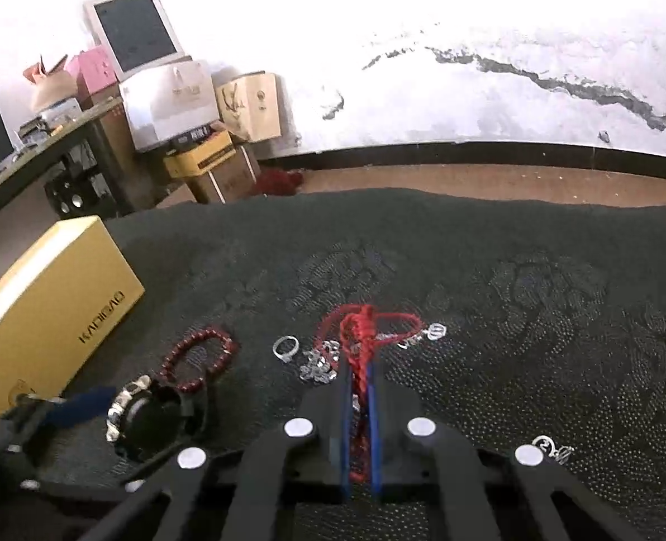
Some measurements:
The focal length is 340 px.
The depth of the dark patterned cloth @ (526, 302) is 0.206 m.
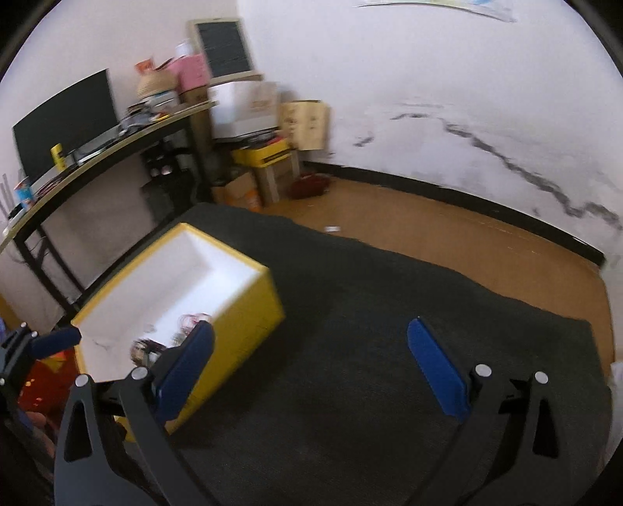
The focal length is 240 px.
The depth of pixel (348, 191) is 1.536 m.
